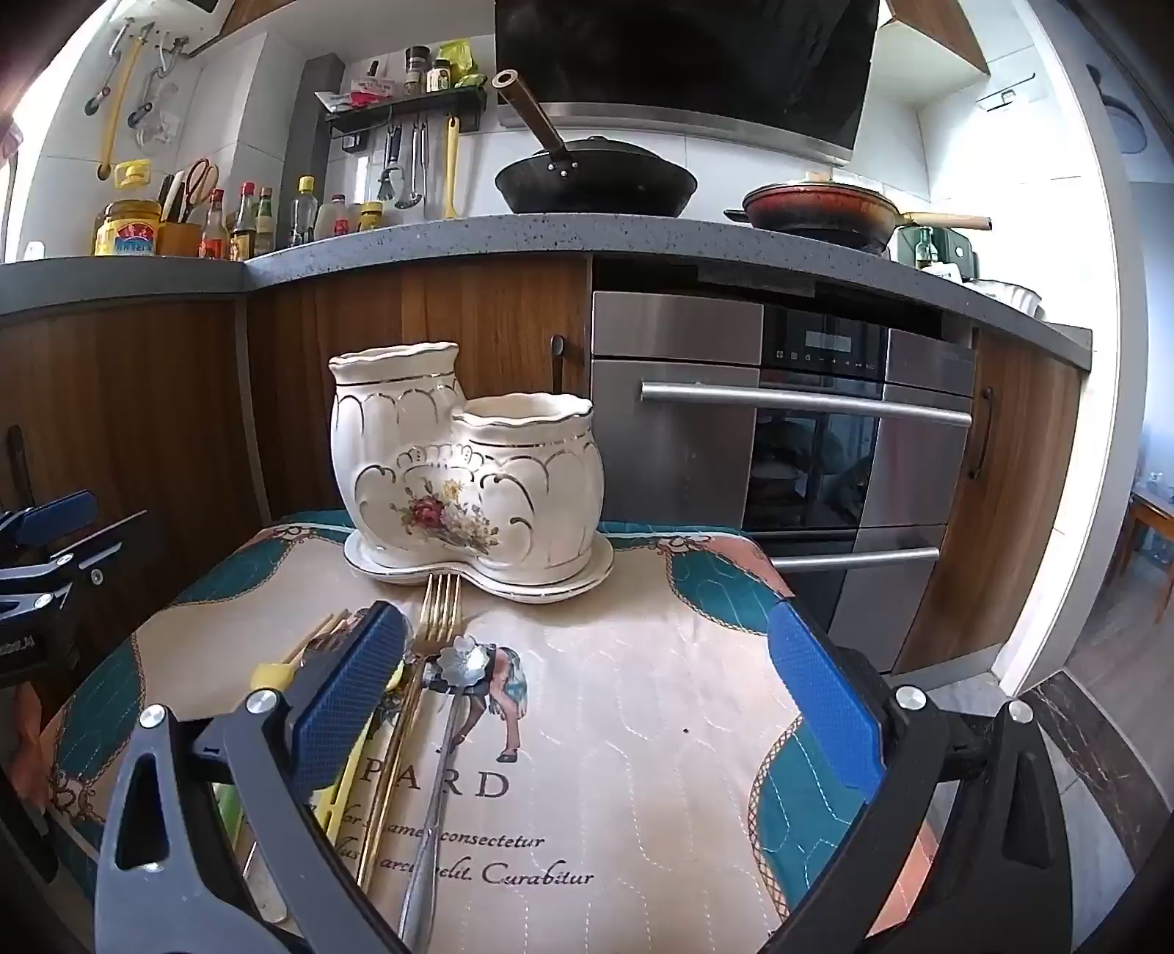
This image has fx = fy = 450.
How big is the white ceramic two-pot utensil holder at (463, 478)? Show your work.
Physical size ≈ 14.6 cm
Edge pixels: (453, 342), (482, 589)
Size in pixels = √((482 - 453)² + (589 - 342)²) = 249 px
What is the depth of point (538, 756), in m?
0.16
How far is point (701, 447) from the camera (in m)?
0.52
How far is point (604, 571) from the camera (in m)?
0.27
